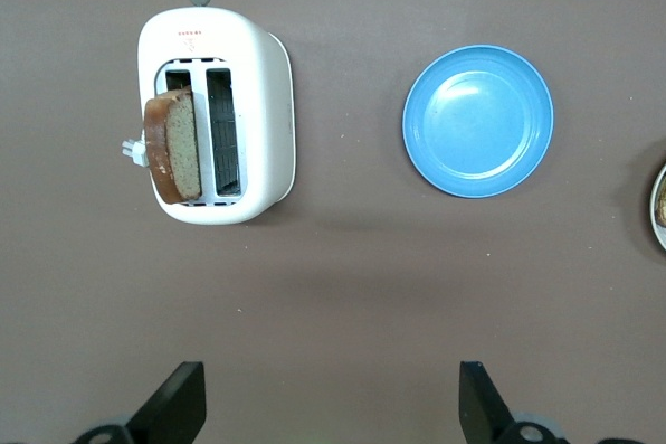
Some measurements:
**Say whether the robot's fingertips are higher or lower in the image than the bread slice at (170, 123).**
lower

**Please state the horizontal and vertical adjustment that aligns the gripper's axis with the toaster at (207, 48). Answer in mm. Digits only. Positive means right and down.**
(-142, -195)

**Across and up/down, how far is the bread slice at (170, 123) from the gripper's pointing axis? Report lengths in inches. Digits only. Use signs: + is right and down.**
(-6.3, -4.6)

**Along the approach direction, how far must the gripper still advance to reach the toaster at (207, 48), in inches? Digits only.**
11.0

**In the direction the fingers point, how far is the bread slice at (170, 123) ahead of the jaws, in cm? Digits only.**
23.3

